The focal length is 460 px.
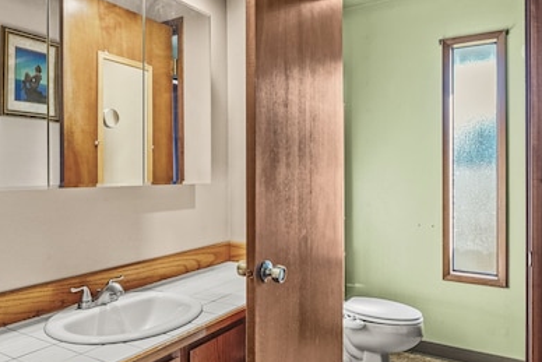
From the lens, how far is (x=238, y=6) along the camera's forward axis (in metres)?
2.34

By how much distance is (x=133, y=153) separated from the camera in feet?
5.84

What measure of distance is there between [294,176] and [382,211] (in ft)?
5.70

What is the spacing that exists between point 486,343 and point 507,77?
1592mm

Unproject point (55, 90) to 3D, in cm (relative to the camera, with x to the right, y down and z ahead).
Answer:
(-72, -30, 145)

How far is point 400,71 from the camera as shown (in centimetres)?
308

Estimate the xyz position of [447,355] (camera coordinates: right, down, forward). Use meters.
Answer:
(1.11, 1.11, 3.03)

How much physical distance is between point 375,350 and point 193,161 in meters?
1.52

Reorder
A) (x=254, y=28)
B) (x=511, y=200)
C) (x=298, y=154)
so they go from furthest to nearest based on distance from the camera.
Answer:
1. (x=511, y=200)
2. (x=298, y=154)
3. (x=254, y=28)

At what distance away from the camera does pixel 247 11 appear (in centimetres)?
133

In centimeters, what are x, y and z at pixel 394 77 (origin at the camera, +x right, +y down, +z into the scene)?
(79, -67, 309)

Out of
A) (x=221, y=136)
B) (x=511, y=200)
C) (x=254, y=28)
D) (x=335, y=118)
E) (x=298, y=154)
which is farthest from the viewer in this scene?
(x=511, y=200)

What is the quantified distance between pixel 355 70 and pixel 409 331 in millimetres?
1699

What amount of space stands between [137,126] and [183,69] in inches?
15.9

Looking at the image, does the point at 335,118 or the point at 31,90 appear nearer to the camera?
the point at 31,90

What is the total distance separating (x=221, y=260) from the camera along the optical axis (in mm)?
2326

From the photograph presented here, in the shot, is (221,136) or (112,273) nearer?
(112,273)

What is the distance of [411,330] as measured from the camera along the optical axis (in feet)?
8.56

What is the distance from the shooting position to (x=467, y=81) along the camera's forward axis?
9.69 feet

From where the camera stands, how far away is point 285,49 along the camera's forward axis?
150 centimetres

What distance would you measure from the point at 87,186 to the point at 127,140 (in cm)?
27

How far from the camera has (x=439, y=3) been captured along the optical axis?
2.97 metres

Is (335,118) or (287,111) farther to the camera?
(335,118)
